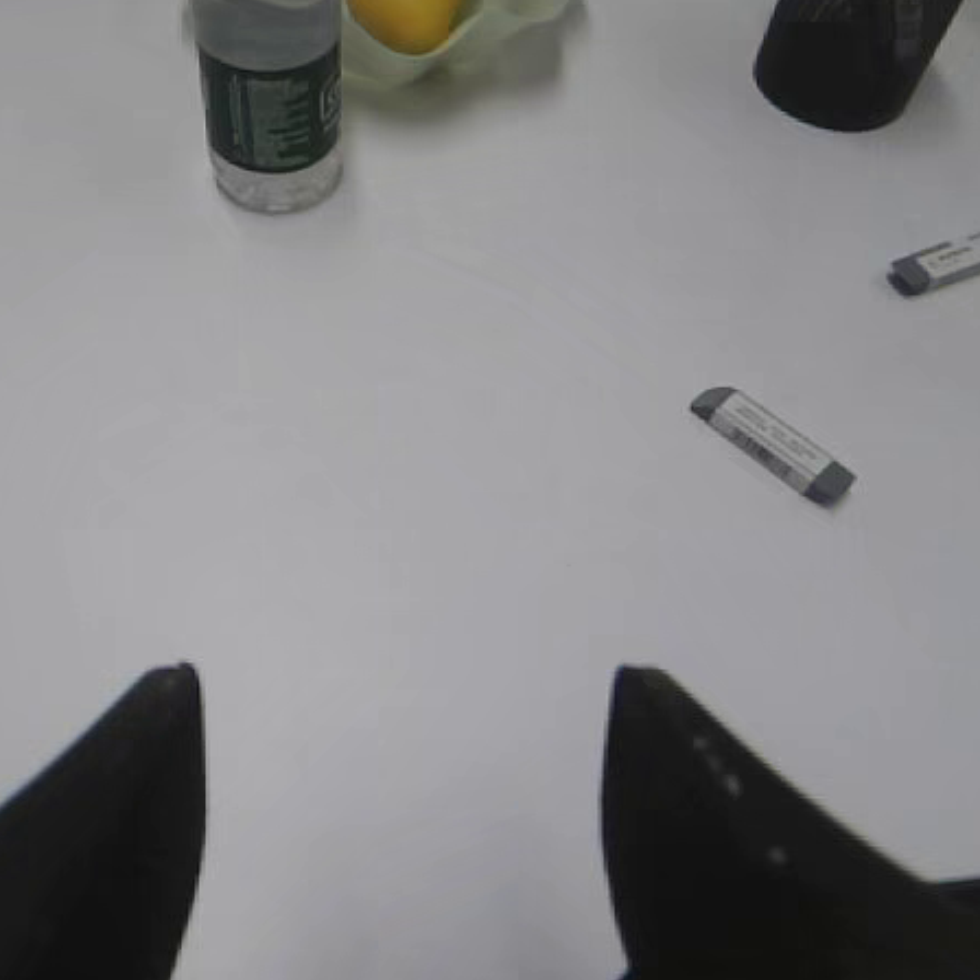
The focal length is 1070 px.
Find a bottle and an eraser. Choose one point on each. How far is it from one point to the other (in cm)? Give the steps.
Bottle: at (263, 22), depth ~ 40.5 cm
Eraser: at (755, 429), depth ~ 41.1 cm
Gap in the image plane ~ 24.0 cm
Depth gap = 41.1 - 40.5 = 0.6 cm
Straight-line distance = sqrt(gap in the image plane**2 + depth gap**2) = sqrt(24.0**2 + 0.6**2) = 24.0 cm
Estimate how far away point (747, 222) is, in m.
0.492
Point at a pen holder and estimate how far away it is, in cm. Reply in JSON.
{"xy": [852, 40], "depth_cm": 49.7}
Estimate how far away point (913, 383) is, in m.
0.438
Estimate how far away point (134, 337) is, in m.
0.436
